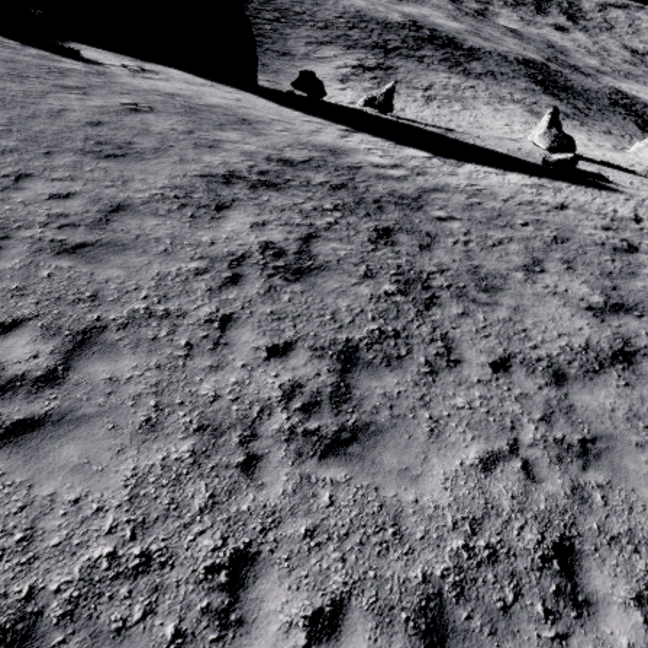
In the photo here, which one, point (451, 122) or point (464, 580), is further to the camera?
point (451, 122)

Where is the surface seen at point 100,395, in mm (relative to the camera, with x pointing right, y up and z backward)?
(-2997, -954, -5879)

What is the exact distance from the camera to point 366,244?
36.8 feet

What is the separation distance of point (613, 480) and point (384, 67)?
193 feet

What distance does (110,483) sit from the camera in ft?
16.2

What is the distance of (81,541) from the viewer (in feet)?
14.3

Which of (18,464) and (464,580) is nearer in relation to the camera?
(18,464)

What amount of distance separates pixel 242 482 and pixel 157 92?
49.6 feet

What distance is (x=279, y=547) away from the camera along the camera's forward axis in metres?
4.92

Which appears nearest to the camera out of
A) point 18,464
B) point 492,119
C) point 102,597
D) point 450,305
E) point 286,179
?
point 102,597

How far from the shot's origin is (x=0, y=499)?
4459mm

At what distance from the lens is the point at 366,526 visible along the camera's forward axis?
5430 millimetres

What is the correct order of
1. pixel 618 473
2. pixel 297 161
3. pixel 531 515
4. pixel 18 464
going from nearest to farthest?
1. pixel 18 464
2. pixel 531 515
3. pixel 618 473
4. pixel 297 161

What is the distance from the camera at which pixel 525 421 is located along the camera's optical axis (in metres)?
7.78

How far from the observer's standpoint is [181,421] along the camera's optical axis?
233 inches

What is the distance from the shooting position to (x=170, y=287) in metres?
8.01

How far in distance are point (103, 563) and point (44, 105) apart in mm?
12812

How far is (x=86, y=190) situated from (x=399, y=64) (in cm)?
5788

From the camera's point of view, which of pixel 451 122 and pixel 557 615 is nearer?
pixel 557 615

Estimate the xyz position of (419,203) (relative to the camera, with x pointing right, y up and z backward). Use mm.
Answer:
(2656, 3353, -14118)

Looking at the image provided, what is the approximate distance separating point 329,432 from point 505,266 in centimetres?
773

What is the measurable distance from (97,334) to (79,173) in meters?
5.37

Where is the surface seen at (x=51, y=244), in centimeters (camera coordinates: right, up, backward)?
(-488, 141, -806)
